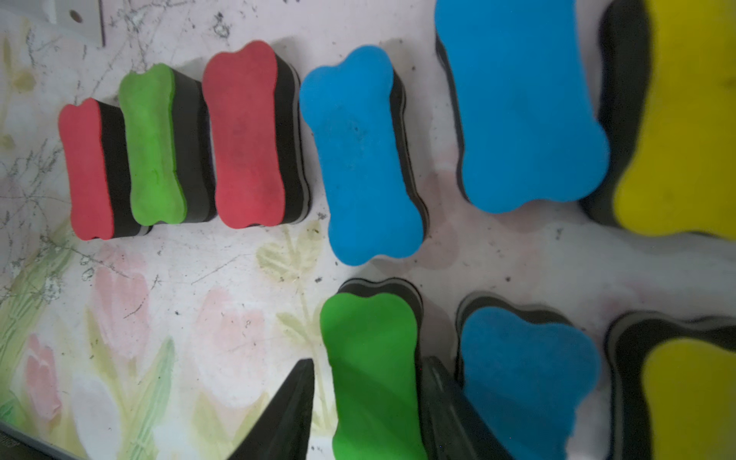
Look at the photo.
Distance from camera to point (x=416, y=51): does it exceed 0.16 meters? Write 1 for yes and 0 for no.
0
